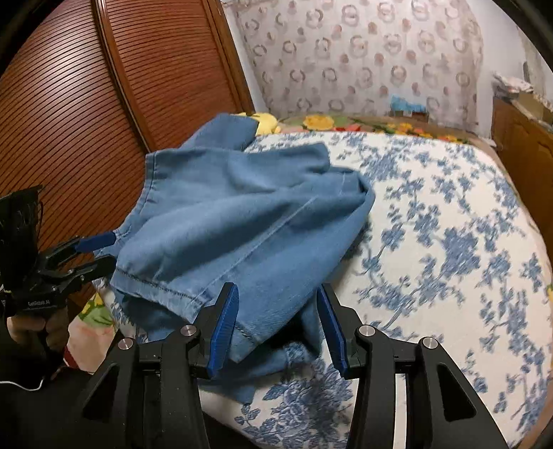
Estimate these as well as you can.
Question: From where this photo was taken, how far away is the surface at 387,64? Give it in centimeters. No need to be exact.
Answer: 129cm

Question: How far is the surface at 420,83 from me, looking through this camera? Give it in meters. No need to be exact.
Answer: 1.25m

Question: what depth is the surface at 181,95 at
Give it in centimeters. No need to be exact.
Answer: 84cm

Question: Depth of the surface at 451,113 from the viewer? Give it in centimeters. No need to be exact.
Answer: 126cm

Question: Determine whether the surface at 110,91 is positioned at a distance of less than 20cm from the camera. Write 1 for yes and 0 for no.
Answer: 0

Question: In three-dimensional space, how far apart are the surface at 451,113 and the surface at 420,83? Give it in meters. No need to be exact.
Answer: 0.36m

